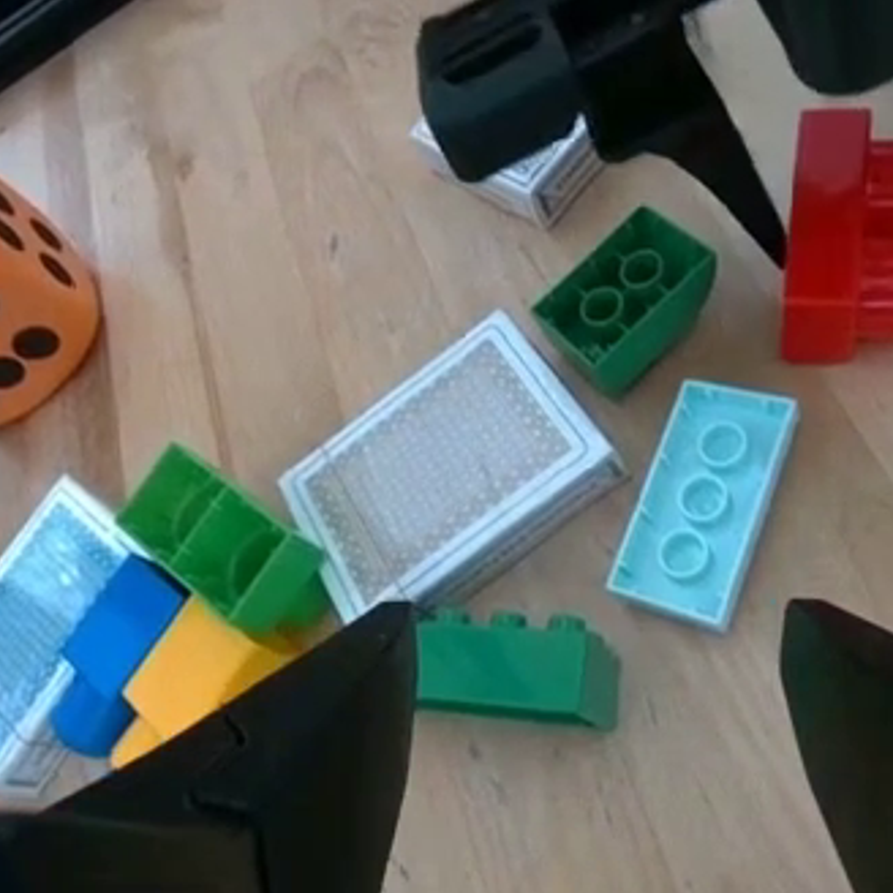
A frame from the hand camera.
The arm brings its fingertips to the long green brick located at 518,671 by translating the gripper 0.009 m left, 0.061 m down and 0.086 m forward.
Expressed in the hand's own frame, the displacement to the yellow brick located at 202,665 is 0.099 m left, 0.080 m down and 0.119 m forward.
